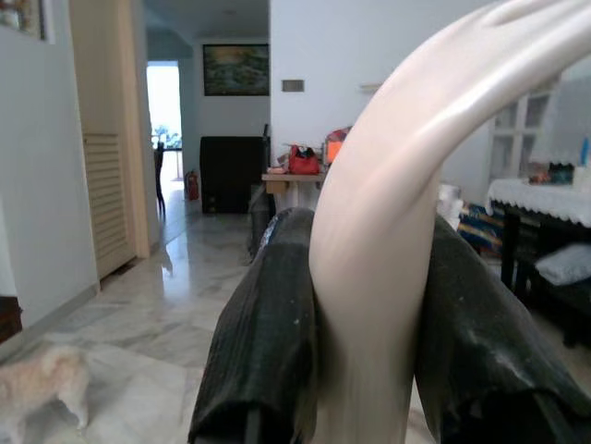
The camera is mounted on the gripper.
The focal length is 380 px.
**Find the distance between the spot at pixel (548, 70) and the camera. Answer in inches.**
2.3

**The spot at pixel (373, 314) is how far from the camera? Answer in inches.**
2.4

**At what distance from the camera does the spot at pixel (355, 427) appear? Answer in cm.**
7.6

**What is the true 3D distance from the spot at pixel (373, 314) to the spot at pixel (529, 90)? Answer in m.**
0.045

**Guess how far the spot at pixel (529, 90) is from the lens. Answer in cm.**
6.0

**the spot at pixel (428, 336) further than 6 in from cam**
no

